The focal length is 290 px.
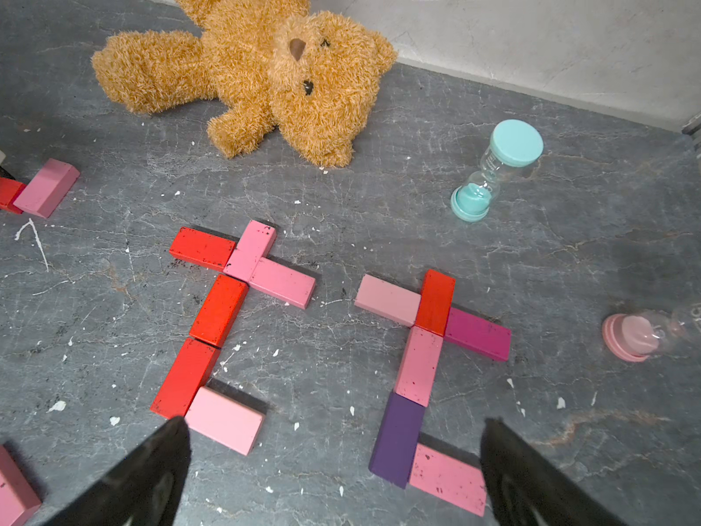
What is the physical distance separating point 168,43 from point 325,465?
0.428m

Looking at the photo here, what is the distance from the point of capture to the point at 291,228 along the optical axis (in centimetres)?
32.5

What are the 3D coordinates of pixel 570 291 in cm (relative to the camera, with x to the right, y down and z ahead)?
(23.5, 2.9, 32.4)

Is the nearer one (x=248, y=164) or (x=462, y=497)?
(x=462, y=497)

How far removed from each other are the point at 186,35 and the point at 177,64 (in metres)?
0.034

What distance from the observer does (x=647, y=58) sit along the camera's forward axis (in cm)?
39.7

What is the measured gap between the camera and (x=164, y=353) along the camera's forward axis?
268mm

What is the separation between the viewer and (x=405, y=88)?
0.418 meters

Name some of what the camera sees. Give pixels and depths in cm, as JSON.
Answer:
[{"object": "pink hourglass", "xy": [681, 323], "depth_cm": 24.9}, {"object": "teal hourglass", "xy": [493, 168], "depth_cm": 28.1}]

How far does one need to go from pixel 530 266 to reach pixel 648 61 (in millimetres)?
320

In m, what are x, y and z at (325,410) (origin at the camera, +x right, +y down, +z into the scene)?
(-0.023, 0.123, 0.262)

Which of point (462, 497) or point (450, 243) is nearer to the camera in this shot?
point (462, 497)

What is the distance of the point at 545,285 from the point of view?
0.324 m

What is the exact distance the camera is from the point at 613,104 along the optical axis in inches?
17.66

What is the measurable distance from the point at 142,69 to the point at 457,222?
1.241 feet

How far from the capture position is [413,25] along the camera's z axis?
425mm

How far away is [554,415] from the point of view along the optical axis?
27.7cm

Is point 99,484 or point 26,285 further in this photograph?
point 26,285
